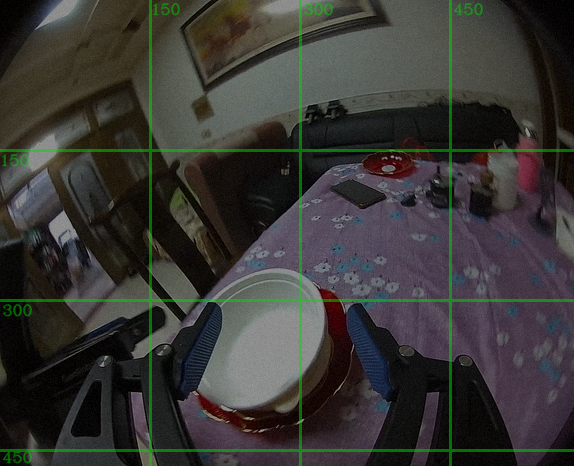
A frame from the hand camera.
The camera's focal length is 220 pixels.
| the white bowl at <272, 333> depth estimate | 0.239 m |
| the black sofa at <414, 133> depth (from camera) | 1.085 m |
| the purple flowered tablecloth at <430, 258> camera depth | 0.295 m |
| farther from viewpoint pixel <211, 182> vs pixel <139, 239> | pixel <139, 239> |
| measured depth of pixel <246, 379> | 0.201 m |
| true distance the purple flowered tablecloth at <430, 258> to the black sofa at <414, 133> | 1.242 m |
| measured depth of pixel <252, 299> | 0.253 m |
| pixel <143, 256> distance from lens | 2.515 m |
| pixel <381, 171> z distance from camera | 0.600 m |
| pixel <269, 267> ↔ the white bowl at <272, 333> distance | 0.169 m |
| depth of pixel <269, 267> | 0.396 m |
